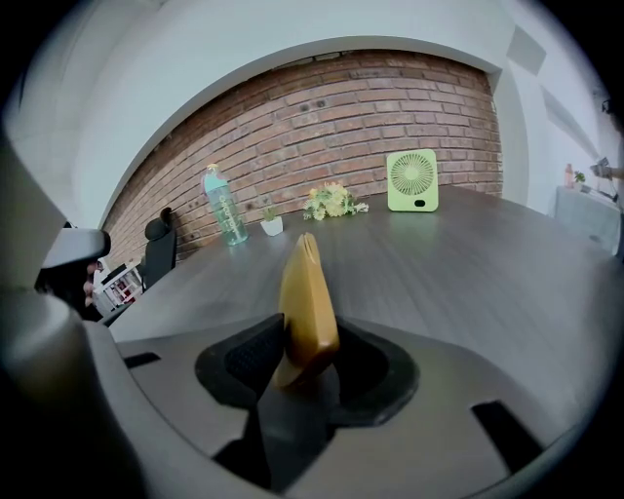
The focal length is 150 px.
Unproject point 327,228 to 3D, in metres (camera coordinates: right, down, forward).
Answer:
(0.046, -0.046, 0.383)

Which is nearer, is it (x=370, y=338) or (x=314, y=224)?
(x=370, y=338)

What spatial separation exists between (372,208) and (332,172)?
0.906ft

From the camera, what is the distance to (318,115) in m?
0.504

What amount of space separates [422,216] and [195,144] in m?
1.054

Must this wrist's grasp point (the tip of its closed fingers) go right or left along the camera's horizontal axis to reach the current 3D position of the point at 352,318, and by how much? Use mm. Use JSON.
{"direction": "right", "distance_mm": 49}

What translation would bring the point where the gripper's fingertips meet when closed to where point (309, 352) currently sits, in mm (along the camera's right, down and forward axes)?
(7, 8, -33)

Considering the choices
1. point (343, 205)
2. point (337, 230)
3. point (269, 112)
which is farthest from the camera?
point (269, 112)

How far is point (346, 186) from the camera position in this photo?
62.9 cm

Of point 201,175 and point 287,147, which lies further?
point 201,175

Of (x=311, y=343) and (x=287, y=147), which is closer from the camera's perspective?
(x=311, y=343)

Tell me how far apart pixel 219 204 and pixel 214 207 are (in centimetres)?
2.2

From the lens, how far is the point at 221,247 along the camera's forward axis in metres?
0.506

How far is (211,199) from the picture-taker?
406 mm

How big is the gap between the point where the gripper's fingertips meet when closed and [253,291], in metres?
0.136

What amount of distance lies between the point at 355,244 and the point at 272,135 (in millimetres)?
623

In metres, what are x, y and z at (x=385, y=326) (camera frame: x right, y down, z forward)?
(0.069, 0.073, 0.115)

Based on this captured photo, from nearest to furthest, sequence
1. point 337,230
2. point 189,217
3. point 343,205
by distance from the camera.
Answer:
point 337,230 < point 343,205 < point 189,217

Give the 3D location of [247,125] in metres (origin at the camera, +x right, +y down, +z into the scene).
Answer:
(-0.290, -0.564, 0.541)

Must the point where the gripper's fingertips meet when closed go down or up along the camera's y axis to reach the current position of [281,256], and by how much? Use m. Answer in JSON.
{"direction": "up", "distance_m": 0.030}

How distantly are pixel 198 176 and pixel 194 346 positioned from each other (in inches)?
34.75

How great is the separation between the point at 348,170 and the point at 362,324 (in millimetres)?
635

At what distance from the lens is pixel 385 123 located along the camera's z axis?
48.4cm

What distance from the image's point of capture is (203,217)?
2.538 ft

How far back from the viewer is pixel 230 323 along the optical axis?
0.163 meters

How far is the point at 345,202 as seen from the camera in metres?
0.418

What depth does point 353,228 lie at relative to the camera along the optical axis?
0.337 meters
